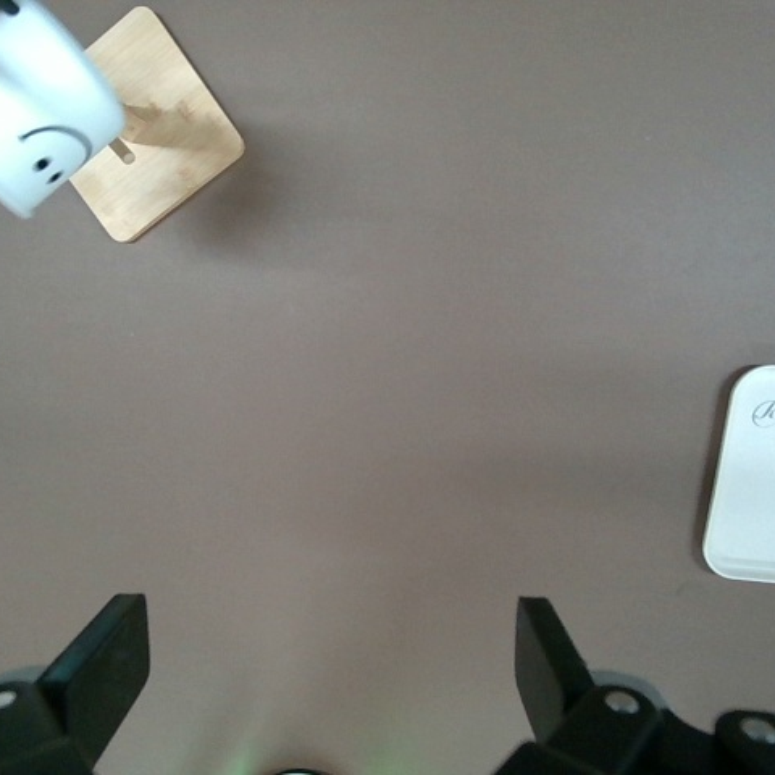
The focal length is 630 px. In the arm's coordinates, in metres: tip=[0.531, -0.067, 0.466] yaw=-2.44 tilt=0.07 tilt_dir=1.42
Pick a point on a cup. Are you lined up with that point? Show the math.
Cup: at (8, 100)
Where the gripper would land: (387, 392)
Error right in the image ≈ -0.170 m
Error up in the image ≈ 0.188 m
Image right, in the arm's axes = (cos(yaw), sin(yaw)) = (cos(-2.44), sin(-2.44)) = (-0.764, -0.645)
Image up, in the arm's axes = (-sin(yaw), cos(yaw)) = (0.645, -0.764)
Move = error right * image right + error up * image up = -0.170 * (-0.764, -0.645) + 0.188 * (0.645, -0.764) = (0.251, -0.034) m
Goal = tip + move = (0.531, -0.067) + (0.251, -0.034) = (0.782, -0.101) m
Length of the move = sqrt(0.251^2 + (-0.034)^2) = 0.253 m
Lined up (within 0.02 m)? 0.253 >= 0.02, so no
